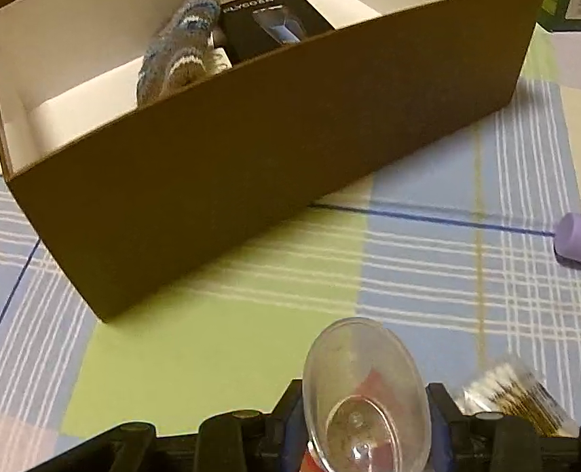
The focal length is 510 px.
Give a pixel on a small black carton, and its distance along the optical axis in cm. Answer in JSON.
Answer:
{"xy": [271, 19], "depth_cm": 38.0}

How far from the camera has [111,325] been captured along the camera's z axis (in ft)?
0.916

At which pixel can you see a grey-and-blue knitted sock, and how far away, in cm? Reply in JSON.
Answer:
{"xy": [179, 39], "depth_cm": 32.9}

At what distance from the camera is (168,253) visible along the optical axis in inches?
10.84

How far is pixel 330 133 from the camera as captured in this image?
283 millimetres

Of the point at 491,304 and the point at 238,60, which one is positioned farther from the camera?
the point at 238,60

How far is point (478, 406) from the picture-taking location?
8.39 inches

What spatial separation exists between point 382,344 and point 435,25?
0.651ft

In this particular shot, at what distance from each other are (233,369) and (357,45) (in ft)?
0.584

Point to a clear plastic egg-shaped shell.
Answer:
(366, 423)

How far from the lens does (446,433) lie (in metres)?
0.099

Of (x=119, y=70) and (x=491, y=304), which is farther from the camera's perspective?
(x=119, y=70)

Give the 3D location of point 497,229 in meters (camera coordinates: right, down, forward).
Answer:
(0.131, -0.005, 0.304)

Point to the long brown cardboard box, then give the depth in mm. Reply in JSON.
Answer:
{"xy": [274, 159], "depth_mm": 272}

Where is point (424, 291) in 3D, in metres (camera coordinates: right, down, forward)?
(0.076, 0.032, 0.280)

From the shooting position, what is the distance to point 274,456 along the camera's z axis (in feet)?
0.313

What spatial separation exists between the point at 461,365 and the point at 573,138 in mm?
224

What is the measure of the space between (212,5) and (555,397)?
35.3 cm

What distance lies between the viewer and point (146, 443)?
8.9cm

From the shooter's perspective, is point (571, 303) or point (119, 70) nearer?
point (571, 303)

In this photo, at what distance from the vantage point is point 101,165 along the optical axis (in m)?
0.208
